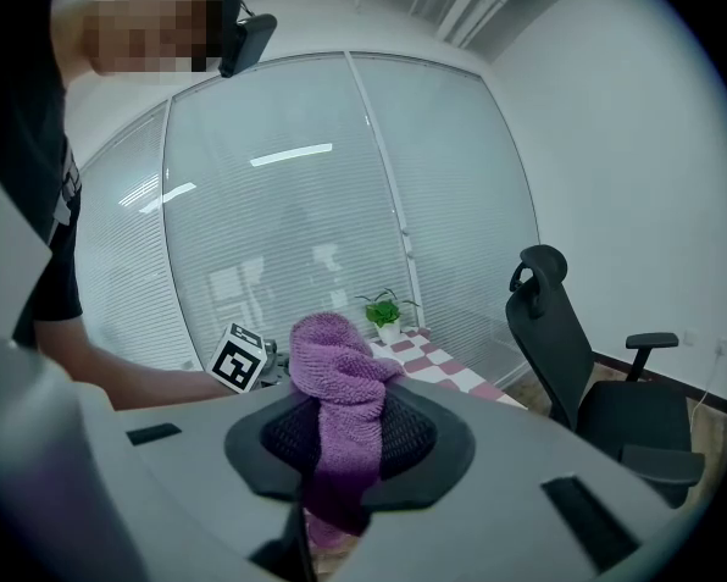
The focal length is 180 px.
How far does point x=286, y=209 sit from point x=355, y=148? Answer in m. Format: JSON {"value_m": 0.438}
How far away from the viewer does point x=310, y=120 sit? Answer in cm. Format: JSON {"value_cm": 66.1}
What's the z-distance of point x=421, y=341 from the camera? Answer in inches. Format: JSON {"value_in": 27.3}
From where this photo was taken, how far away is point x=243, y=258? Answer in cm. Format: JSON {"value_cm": 69.7}
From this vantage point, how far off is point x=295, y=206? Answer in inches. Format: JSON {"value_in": 28.1}
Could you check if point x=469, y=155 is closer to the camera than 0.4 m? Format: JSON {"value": false}
